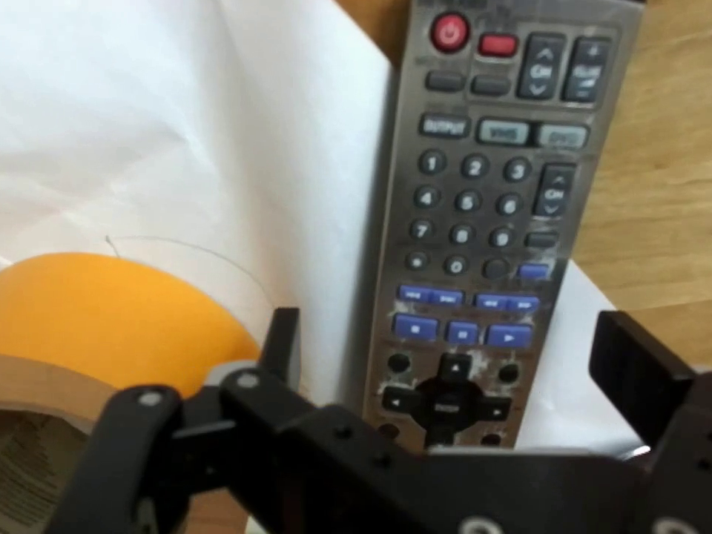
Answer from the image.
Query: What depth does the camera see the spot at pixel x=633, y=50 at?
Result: The camera is 5.3 in from the spot at pixel x=633, y=50.
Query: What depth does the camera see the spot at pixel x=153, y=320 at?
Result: The camera is 6.3 in from the spot at pixel x=153, y=320.
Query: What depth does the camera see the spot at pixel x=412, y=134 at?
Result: The camera is 5.3 in from the spot at pixel x=412, y=134.
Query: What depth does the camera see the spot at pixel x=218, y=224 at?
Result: The camera is 6.5 in from the spot at pixel x=218, y=224.
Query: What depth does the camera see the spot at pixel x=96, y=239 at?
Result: The camera is 6.6 in from the spot at pixel x=96, y=239.
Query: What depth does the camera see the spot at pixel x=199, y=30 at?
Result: The camera is 5.3 in from the spot at pixel x=199, y=30.
